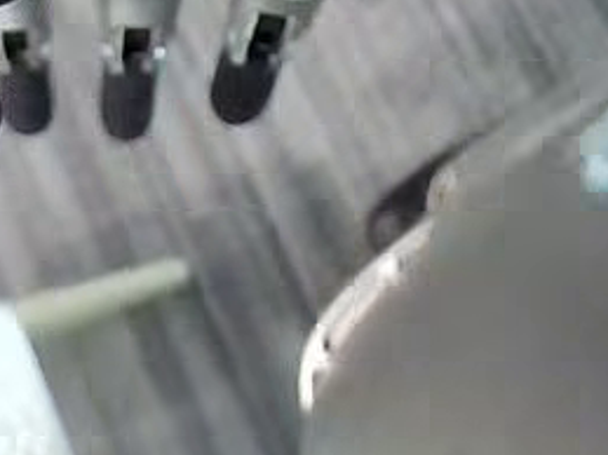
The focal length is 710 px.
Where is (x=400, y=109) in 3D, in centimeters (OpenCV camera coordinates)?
(7.1, -9.3, 59.3)

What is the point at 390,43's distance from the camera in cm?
58.9

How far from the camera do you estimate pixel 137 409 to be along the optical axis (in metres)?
0.647

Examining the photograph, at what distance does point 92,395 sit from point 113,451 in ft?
0.182

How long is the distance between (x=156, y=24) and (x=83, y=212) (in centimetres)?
51.4

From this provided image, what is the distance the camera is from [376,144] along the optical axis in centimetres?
59.7

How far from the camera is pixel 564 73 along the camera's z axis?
0.577 m

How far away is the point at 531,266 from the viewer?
0.178 metres

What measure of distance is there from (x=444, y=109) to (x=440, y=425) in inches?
17.79

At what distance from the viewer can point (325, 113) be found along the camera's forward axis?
60.1 centimetres

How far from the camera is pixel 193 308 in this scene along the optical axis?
0.631 metres

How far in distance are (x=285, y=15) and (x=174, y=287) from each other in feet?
1.646

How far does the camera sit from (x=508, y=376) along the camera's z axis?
16.0cm

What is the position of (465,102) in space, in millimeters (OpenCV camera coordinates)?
(117, -96, 586)

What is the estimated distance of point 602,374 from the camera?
150mm

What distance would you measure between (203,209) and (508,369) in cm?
48.1

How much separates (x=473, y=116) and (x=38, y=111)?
1.508 feet

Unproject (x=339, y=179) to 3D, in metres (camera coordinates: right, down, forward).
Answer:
(0.026, -0.039, 0.603)
